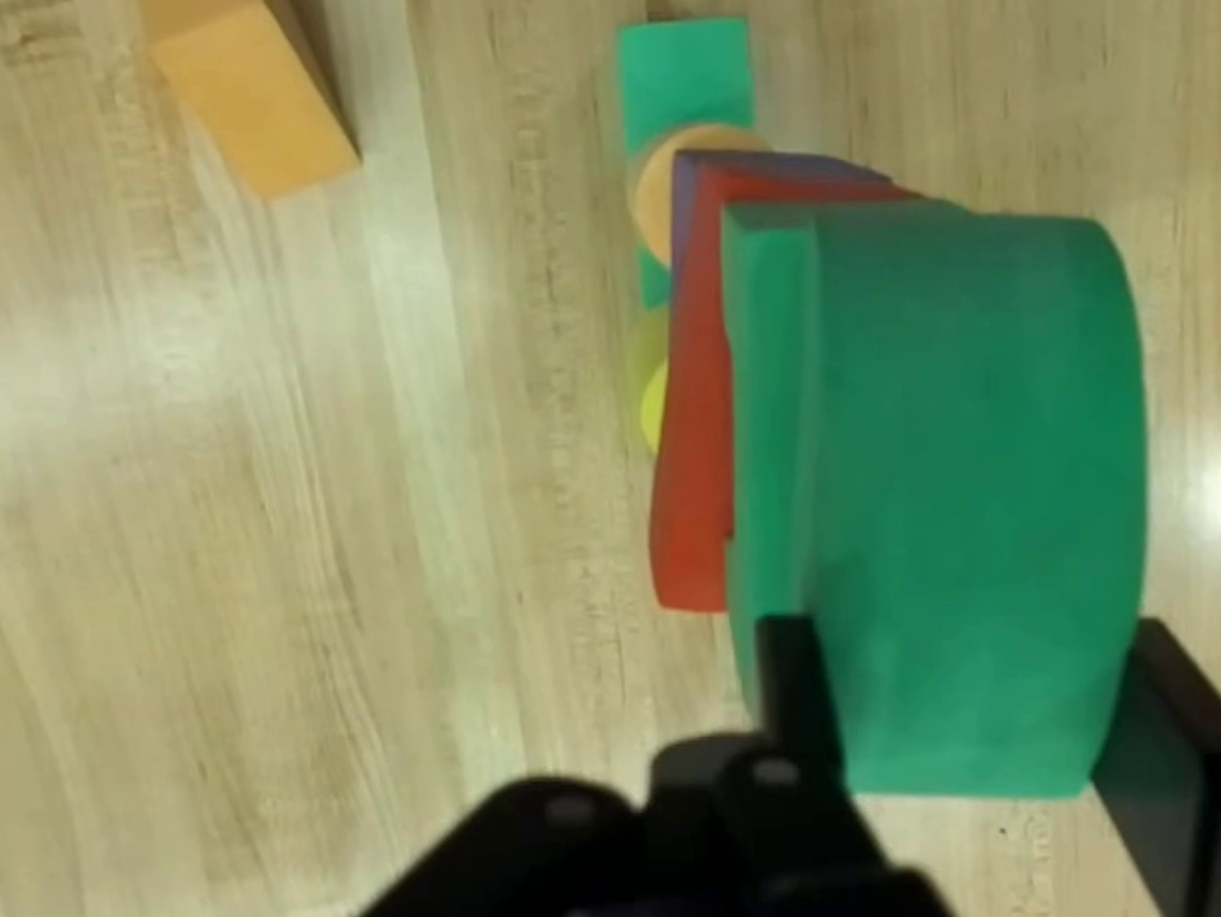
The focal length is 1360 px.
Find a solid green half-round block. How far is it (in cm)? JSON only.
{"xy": [925, 316], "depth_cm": 16.3}
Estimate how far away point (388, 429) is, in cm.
50.5
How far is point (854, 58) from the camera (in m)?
0.486
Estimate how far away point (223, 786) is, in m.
0.542
